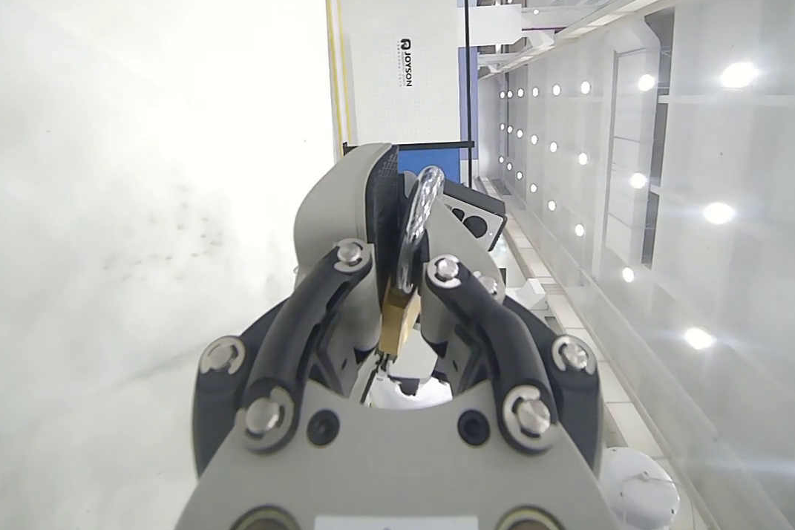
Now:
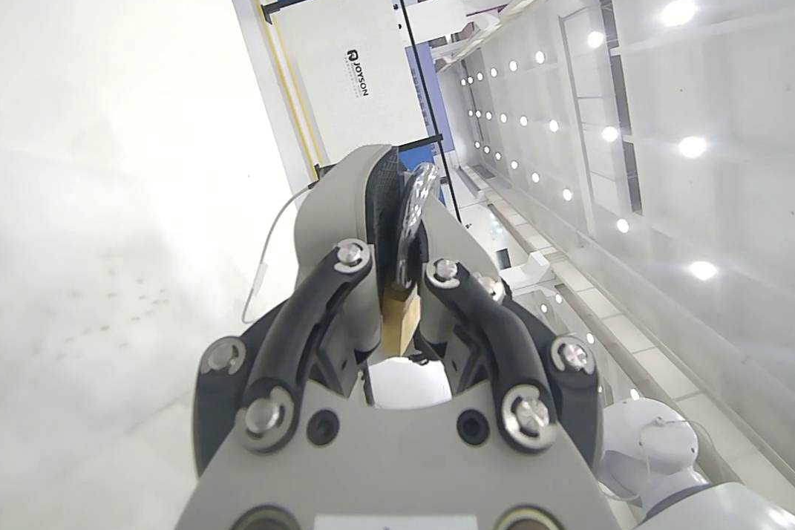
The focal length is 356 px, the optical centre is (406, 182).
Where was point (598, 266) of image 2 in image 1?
[593, 307]
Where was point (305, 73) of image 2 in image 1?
[354, 51]
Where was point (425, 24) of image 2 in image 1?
[480, 29]
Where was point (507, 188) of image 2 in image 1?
[520, 209]
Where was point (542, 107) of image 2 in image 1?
[575, 137]
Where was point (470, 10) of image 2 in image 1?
[527, 24]
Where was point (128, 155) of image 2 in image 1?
[218, 96]
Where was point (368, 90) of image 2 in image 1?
[412, 81]
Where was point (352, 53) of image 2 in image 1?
[405, 41]
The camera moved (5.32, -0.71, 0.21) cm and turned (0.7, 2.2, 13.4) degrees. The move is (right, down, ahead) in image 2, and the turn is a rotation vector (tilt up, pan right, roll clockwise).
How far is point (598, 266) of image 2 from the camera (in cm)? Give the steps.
Match in image 1: (593, 307)
Lens distortion: small
With the camera's turn undone = (593, 307) rotated by (-0.7, -2.2, -13.4) degrees = (600, 265)
Disparity in x = 600 − 598 = 2 px, too small to triangulate
Depth ≈ 577.7 cm
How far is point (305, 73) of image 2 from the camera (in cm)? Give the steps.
Match in image 1: (354, 51)
Lens distortion: small
With the camera's turn undone = (354, 51) rotated by (-0.7, -2.2, -13.4) degrees = (312, 72)
Disparity in x = 312 − 305 = 7 px, too small to triangulate
Depth ≈ 300.3 cm
